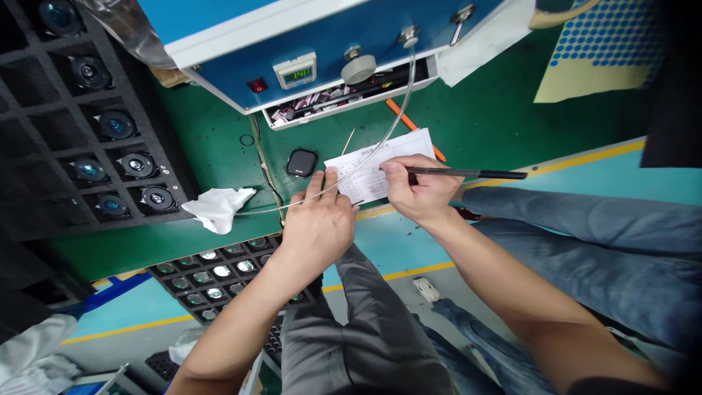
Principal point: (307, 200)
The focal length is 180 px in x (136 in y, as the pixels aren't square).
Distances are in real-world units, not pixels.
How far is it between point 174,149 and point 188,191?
0.261 ft

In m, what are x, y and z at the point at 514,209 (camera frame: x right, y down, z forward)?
(0.713, 0.040, 0.608)

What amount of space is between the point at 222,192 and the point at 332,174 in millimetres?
172

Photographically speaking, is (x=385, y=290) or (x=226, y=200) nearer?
(x=226, y=200)

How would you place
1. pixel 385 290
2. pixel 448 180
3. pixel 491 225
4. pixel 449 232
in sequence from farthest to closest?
pixel 491 225
pixel 385 290
pixel 449 232
pixel 448 180

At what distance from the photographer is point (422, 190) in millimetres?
196

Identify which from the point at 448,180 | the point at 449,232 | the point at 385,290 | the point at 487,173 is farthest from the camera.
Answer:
the point at 385,290

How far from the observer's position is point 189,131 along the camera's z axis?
9.91 inches

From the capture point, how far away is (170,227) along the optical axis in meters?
0.307

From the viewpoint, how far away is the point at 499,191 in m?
0.668

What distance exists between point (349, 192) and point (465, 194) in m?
0.826

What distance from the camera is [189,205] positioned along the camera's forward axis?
0.786 ft

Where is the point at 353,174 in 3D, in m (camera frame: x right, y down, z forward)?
(0.065, -0.050, 0.254)

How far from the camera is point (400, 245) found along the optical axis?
1.130 m

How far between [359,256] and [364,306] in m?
0.281

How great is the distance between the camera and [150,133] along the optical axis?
21.8 cm

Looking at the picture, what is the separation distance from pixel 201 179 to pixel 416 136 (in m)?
0.317

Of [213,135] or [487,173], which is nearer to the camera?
[487,173]

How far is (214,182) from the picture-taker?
275 mm

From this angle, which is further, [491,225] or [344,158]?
[491,225]

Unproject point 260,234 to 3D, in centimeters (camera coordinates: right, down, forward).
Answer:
(-8.3, 7.8, 30.8)

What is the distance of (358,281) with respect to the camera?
614 mm

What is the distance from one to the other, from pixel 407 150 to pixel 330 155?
0.103 metres
